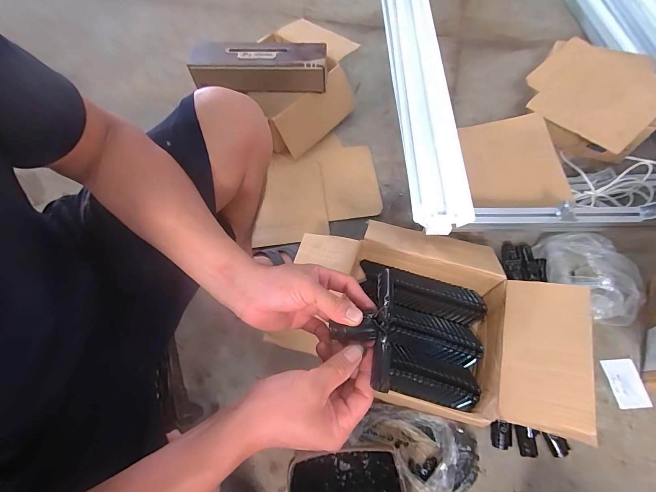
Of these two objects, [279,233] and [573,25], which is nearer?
[279,233]

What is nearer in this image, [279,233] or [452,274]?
[452,274]

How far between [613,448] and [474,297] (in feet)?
1.26

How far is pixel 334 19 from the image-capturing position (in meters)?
1.36

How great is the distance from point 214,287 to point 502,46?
56.86 inches

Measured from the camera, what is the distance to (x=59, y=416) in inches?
14.79

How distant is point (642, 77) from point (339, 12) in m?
1.12

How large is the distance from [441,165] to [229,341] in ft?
2.12

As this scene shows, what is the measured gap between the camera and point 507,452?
0.64 m

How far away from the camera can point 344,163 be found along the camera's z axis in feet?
3.15

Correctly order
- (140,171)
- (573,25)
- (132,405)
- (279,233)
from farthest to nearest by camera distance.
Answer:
(573,25) > (279,233) > (132,405) > (140,171)

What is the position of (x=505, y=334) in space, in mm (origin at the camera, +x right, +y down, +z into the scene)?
(347, 174, 620)

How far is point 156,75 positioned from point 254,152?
1.16 m

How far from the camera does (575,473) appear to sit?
62.1 centimetres

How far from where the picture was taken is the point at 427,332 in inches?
27.94

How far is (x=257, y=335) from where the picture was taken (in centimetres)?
77.0

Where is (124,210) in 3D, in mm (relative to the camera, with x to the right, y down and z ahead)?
(-234, -41, 365)

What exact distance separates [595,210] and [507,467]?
1.944 ft

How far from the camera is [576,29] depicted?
1.26 metres

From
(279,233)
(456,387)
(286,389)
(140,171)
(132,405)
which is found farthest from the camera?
(279,233)

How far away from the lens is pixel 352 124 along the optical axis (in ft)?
3.42

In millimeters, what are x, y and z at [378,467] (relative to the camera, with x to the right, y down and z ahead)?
(98, 429, 613)

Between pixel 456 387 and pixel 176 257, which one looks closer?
pixel 176 257
